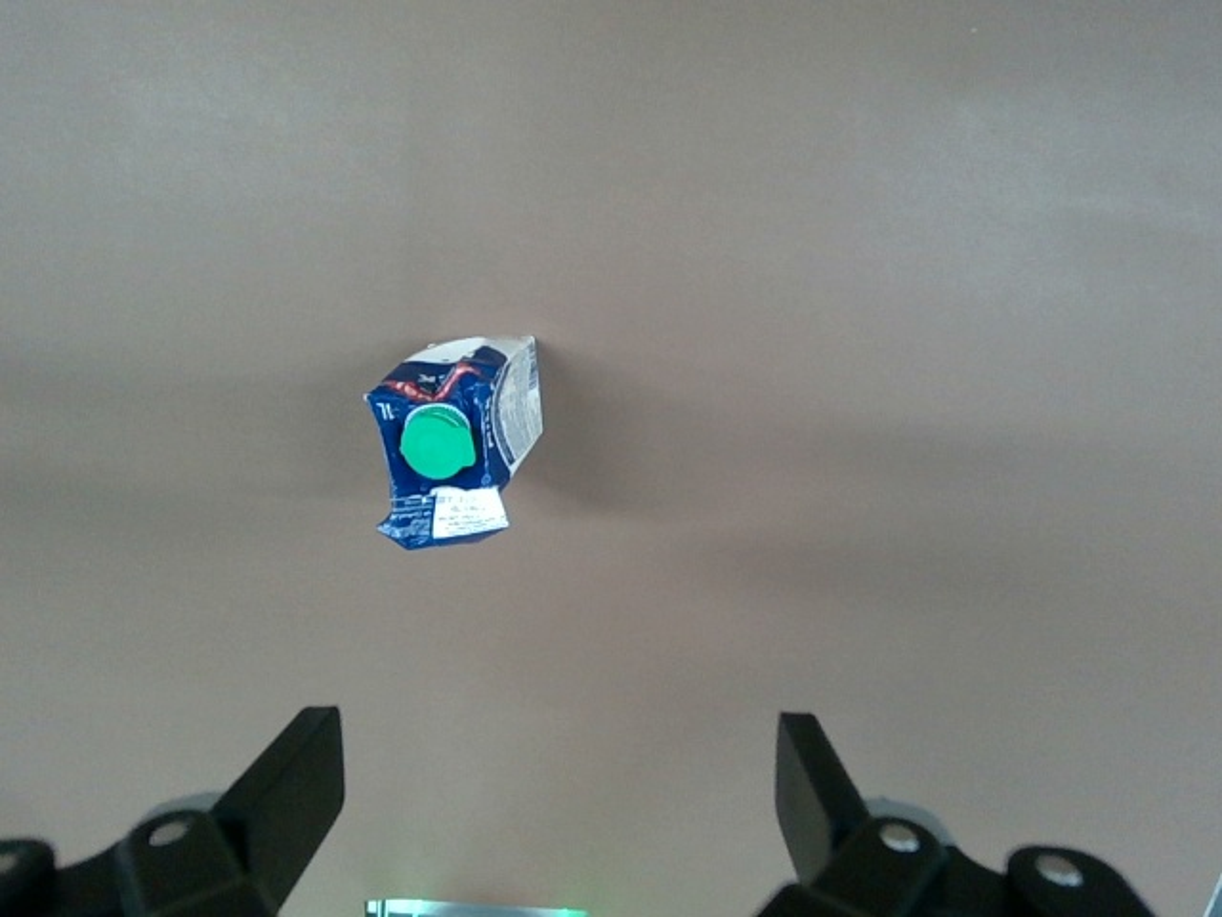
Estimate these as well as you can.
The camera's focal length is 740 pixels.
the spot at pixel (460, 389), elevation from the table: 17 centimetres
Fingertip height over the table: 37 centimetres
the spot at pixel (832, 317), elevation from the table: 0 centimetres
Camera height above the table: 51 centimetres
